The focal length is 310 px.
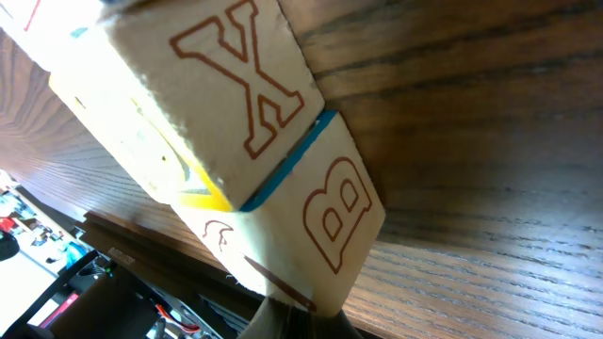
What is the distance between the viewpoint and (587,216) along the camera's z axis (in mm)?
51

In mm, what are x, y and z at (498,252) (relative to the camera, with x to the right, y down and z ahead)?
(44, 19, 67)

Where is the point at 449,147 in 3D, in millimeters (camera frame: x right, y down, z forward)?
(28, -4, 56)

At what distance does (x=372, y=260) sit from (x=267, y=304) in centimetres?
4.2

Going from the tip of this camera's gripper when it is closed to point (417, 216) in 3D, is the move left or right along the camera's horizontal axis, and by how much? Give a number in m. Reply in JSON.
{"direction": "right", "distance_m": 0.029}

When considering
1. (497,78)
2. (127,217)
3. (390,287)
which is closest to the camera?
(497,78)

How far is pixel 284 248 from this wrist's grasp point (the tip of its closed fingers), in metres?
0.045

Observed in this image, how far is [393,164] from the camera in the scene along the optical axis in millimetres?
66

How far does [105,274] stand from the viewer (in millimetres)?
246

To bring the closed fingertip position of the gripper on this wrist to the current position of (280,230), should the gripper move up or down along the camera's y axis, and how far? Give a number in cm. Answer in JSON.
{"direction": "up", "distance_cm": 2.4}

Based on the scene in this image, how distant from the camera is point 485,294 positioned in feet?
0.257

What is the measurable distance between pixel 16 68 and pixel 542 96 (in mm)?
214

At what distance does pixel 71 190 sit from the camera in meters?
0.327

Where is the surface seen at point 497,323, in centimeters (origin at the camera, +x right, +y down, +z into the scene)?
(5.5, 4.3, 8.4)

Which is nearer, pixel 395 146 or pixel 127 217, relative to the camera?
pixel 395 146

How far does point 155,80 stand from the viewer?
40mm

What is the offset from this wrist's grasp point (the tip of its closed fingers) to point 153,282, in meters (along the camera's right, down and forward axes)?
(-0.106, 0.048, 0.126)

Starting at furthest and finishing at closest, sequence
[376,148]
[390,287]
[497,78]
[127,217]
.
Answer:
[127,217]
[390,287]
[376,148]
[497,78]

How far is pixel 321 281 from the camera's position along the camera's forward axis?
6.0 cm

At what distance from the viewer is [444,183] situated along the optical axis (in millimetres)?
62

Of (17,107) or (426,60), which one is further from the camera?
(17,107)

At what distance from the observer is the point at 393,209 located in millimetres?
76

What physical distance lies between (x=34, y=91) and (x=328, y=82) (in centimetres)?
18.5

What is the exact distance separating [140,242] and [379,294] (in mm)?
229

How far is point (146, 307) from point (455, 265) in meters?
0.251

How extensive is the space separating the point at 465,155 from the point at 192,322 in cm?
24.2
